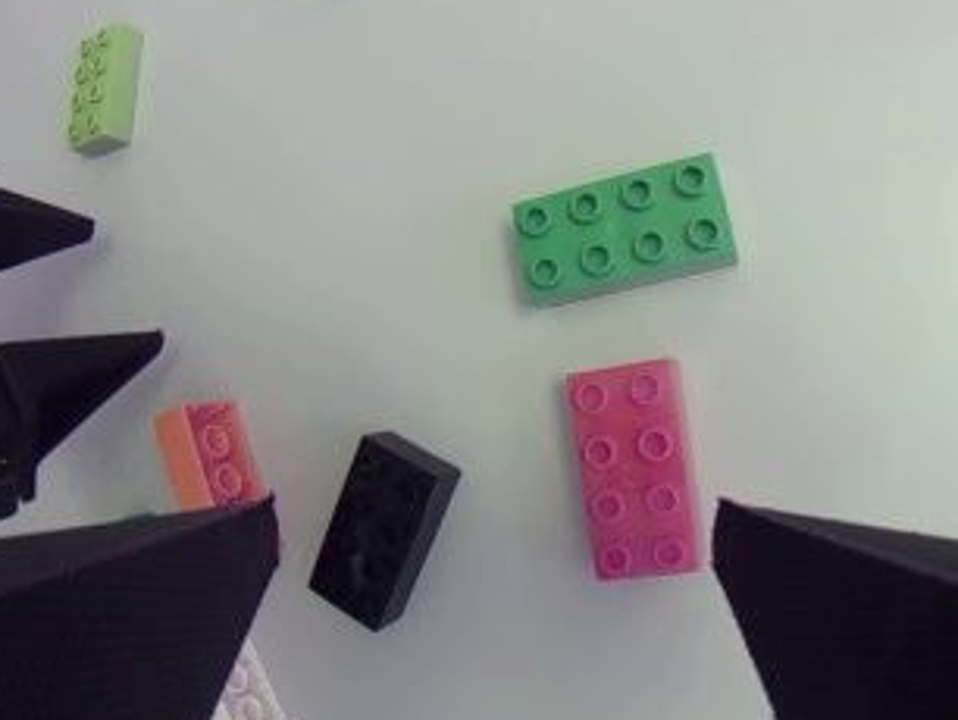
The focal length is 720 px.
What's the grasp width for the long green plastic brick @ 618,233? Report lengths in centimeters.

3.2 centimeters

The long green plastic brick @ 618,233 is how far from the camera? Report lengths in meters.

0.203 meters

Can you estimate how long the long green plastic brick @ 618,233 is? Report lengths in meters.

0.062 meters

